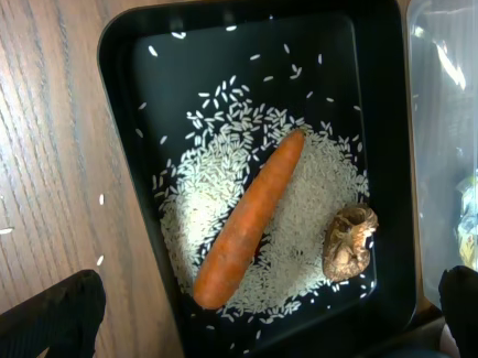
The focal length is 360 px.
The distance from the gripper fingertips to the carrot @ (228,260) is what? No need to be exact. 15 cm
The distance from the gripper fingertips to the black tray @ (338,22) is what? No need to be exact. 22 cm
